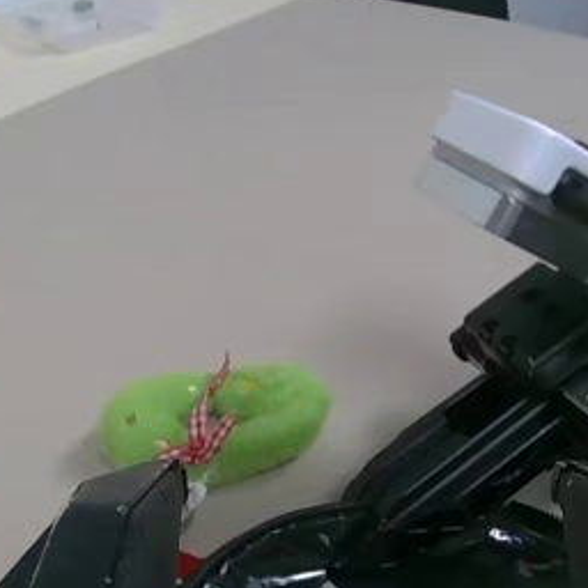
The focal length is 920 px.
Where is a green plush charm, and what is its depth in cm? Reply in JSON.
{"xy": [240, 421], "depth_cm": 30.8}
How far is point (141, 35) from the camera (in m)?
0.740
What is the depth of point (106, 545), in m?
0.076
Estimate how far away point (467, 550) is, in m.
0.264
